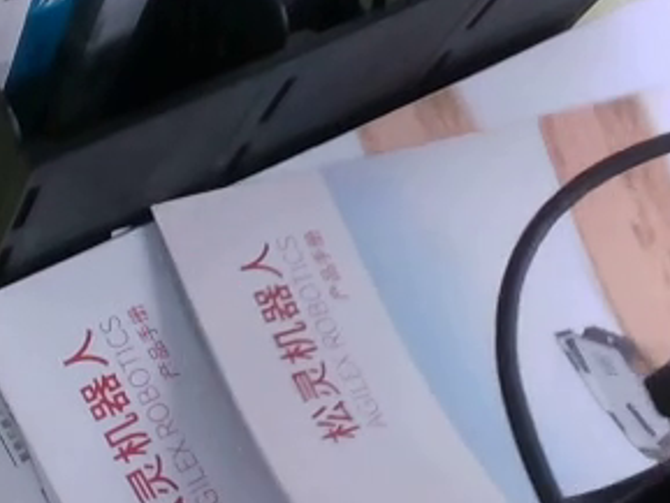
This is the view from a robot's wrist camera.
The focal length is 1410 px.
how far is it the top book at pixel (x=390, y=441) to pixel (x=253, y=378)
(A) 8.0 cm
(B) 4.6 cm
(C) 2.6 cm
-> B
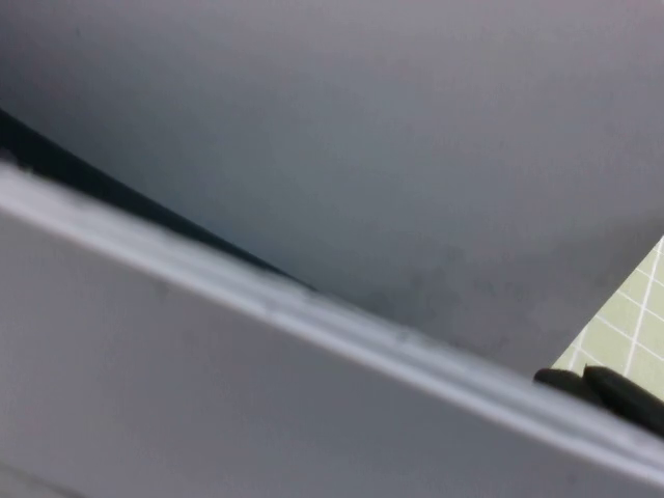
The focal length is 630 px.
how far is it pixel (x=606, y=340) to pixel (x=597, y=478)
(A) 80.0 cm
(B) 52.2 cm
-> B
